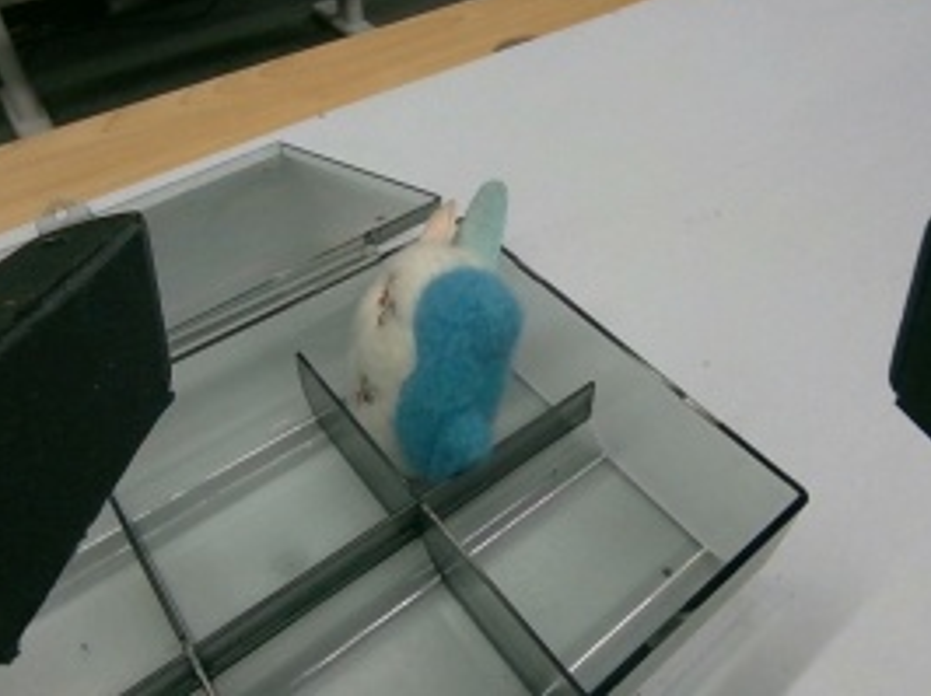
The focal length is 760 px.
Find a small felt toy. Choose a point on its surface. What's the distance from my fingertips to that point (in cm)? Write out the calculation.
Where the fingertips would meet: at (540, 290), depth ≈ 11.2 cm
Small felt toy: at (439, 316), depth ≈ 19.2 cm
Ahead = object depth - fingertip depth = 19.2 - 11.2 = 8.0 cm
Right of the fingertips ≈ -1.8 cm
Down from the fingertips ≈ 0.8 cm
Straight-line distance = √(ahead² + right² + down²) = √(8.0² + (-1.8)² + 0.8²) = 8.2 cm
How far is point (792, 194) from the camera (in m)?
0.32
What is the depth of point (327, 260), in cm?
21.7
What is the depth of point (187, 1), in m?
2.01
